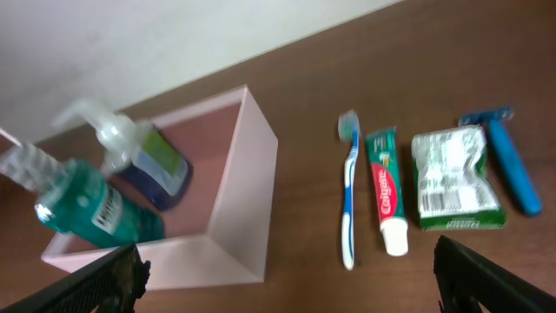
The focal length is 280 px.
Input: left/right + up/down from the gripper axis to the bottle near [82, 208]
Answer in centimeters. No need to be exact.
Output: left 18 / down 8
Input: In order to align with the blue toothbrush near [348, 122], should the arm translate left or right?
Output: right
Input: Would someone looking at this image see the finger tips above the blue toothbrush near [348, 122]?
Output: no
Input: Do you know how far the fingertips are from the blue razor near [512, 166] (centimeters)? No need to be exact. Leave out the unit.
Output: 23
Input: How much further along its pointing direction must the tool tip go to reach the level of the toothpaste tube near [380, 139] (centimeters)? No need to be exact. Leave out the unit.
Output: 21
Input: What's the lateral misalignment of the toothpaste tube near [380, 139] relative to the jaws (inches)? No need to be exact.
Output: right 4
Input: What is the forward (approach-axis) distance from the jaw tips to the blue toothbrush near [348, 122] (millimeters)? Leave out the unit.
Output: 252
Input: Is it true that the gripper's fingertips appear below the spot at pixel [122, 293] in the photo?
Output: no
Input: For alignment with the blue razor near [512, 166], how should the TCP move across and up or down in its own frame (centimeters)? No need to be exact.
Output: right 19 / down 3
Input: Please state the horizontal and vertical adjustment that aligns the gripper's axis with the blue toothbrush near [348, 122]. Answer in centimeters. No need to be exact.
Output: right 9 / down 3
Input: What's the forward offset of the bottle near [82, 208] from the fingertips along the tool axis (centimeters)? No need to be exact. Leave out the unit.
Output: 14
